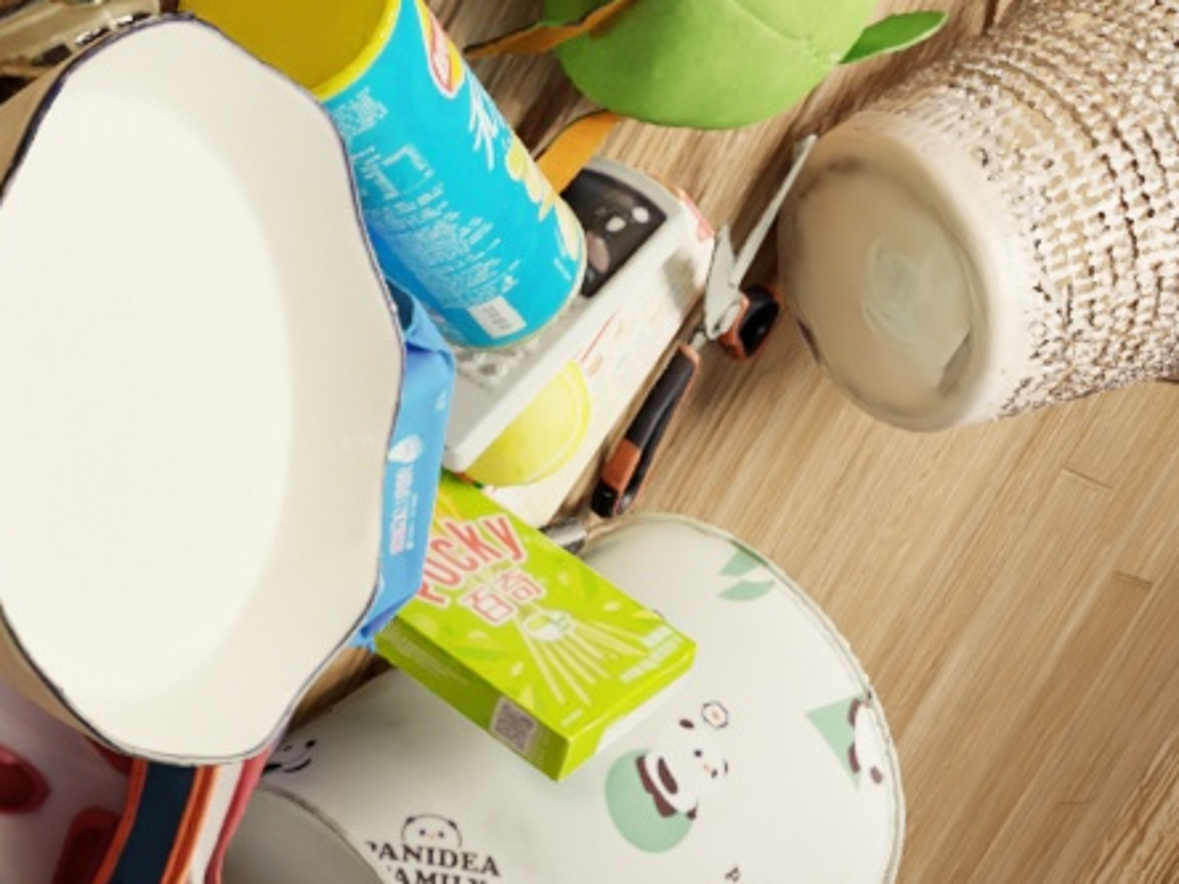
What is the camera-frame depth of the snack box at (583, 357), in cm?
106.7
